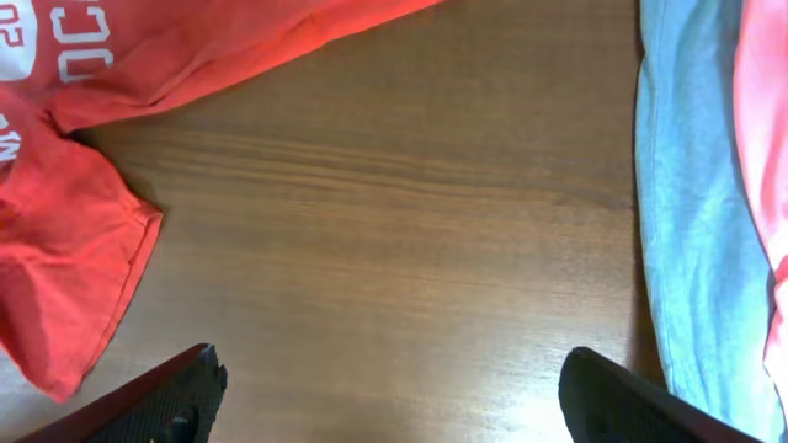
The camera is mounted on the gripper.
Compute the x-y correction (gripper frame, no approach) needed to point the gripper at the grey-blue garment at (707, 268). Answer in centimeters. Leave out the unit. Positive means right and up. 24.6, -9.1
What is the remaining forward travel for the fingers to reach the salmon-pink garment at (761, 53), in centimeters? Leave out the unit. 25.0
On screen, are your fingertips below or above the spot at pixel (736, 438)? above
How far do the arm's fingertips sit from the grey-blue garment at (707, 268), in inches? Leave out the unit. 12.9
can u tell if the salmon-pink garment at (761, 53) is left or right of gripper right
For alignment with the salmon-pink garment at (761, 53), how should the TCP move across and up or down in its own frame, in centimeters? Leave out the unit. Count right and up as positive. 27.4, 6.2
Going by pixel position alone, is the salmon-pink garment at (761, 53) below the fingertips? no
